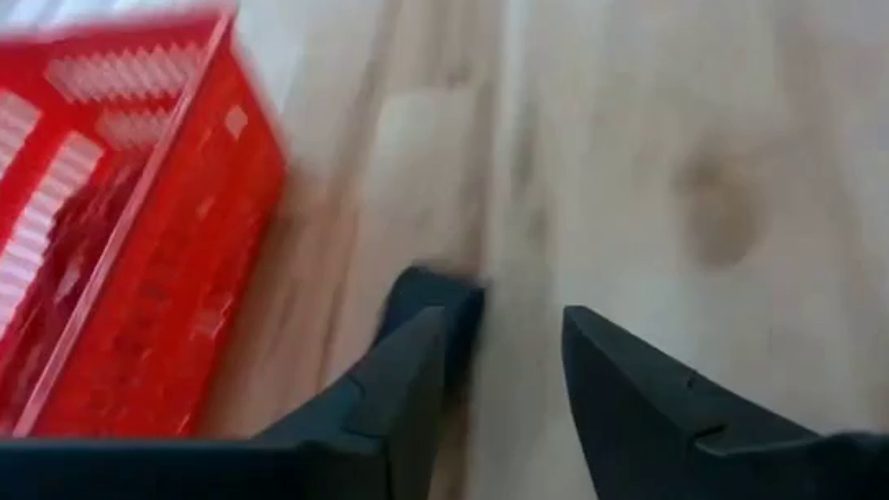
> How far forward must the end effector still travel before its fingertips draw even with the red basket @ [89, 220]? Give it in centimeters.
9.6 cm
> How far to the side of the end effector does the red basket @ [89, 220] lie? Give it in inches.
6.0 in to the left
